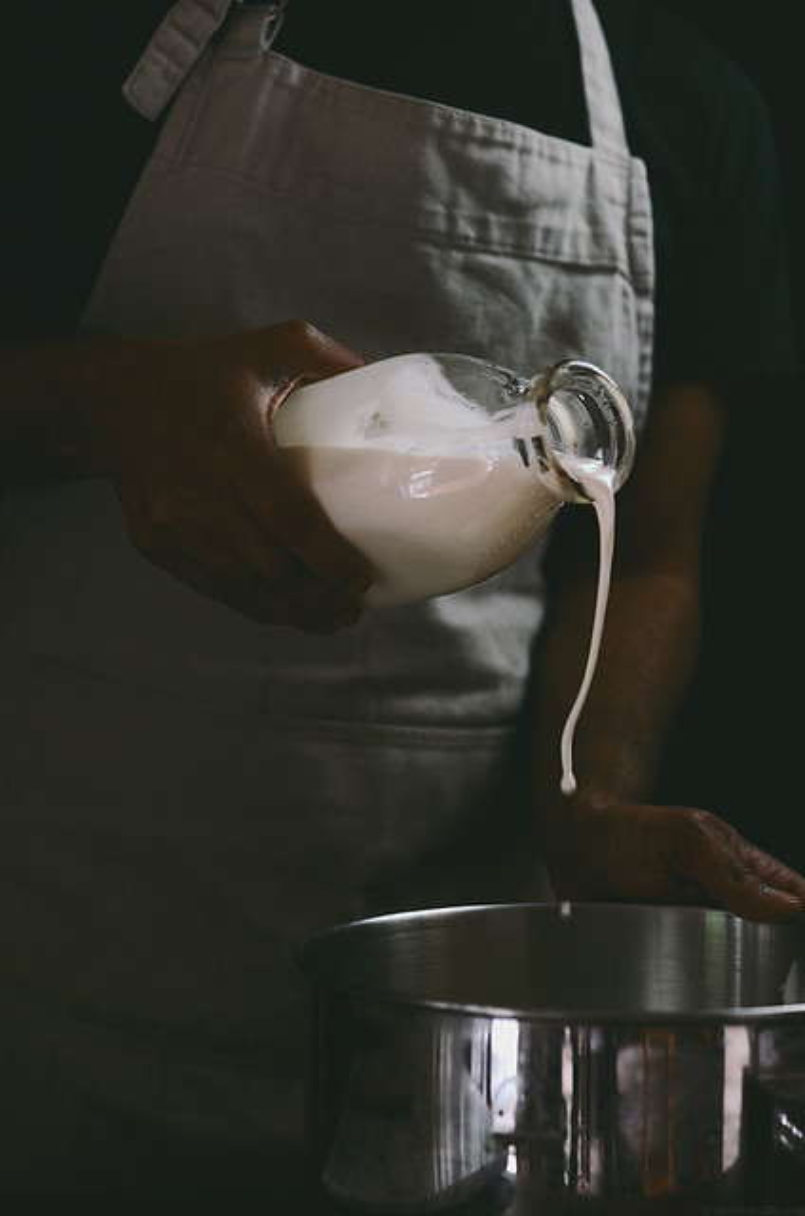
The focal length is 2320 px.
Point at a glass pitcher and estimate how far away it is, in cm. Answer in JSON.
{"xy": [452, 460], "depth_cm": 94.5}
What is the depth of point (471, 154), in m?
1.246
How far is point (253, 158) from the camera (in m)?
1.212
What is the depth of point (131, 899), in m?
1.248
